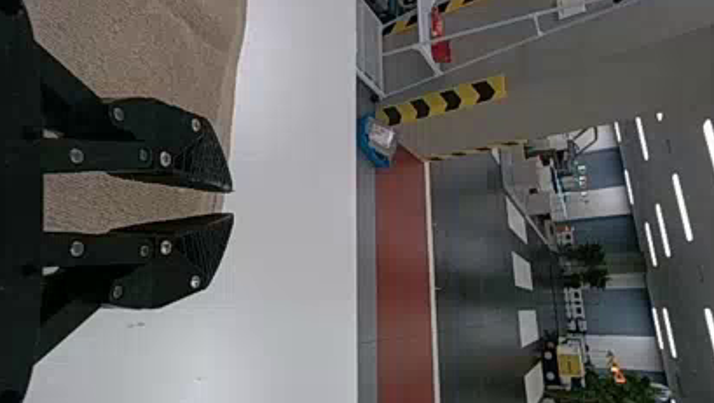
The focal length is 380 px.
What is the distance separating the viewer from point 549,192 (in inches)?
303.53

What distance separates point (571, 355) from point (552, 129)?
21.016 feet

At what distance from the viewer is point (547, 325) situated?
8709mm

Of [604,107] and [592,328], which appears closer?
[604,107]

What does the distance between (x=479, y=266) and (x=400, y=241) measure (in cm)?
212.7

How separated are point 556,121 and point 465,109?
2.059 ft

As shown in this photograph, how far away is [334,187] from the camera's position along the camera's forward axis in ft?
1.527

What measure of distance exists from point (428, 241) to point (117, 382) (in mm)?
2842

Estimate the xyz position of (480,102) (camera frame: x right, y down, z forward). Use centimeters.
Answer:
(70.2, -56.4, 213.4)

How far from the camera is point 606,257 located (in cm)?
1265.6

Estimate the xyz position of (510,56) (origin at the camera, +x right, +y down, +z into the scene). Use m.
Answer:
(0.828, -0.781, 2.022)

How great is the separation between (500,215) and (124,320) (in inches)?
240.75

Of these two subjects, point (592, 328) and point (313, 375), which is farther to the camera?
point (592, 328)

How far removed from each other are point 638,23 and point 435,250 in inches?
76.81

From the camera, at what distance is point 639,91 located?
204.0cm

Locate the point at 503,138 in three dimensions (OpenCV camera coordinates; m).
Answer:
(1.009, -0.433, 2.593)

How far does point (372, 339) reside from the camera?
2041 millimetres

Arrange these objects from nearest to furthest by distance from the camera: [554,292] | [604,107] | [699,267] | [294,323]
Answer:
[294,323] < [604,107] < [699,267] < [554,292]

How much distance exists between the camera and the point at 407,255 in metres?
2.601

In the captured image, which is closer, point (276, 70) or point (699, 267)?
point (276, 70)

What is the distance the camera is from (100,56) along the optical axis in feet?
0.803

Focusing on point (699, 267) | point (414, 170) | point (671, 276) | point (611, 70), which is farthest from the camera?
point (671, 276)

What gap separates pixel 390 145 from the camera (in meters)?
2.233
